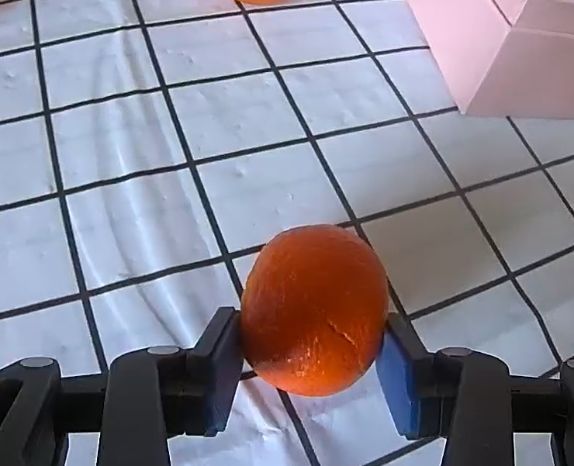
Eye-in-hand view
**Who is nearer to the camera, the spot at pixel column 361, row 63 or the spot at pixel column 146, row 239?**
spot at pixel column 146, row 239

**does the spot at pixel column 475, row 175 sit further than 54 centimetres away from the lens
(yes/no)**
No

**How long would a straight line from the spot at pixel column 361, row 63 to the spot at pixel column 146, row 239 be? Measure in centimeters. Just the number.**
12.6

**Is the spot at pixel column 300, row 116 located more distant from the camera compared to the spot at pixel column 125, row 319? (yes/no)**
Yes

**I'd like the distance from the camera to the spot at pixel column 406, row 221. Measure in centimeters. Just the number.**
20.6

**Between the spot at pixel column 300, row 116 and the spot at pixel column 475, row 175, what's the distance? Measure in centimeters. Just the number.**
7.4

